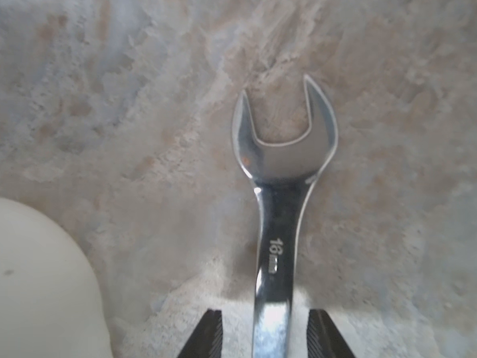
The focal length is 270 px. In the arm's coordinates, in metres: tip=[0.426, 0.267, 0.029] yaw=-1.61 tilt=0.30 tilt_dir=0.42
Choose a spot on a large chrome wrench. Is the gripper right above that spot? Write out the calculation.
Large chrome wrench: pixel (282, 168)
Spot straight below the gripper: (271, 303)
Gap right in the image: about 0.003 m
Gap up in the image: about 0.048 m
Image right, in the arm's axes = (cos(yaw), sin(yaw)) = (cos(-1.61), sin(-1.61)) = (-0.039, -0.999)
Image up, in the arm's axes = (-sin(yaw), cos(yaw)) = (0.999, -0.039)
Move = gap right * image right + gap up * image up = 0.003 * (-0.039, -0.999) + 0.048 * (0.999, -0.039) = (0.048, -0.005) m
Goal = tip + move = (0.426, 0.267) + (0.048, -0.005) = (0.474, 0.262) m
Distance to move = sqrt(0.048^2 + (-0.005)^2) = 0.048 m
Lined up (within 0.02 m)? 0.048 >= 0.02, so no
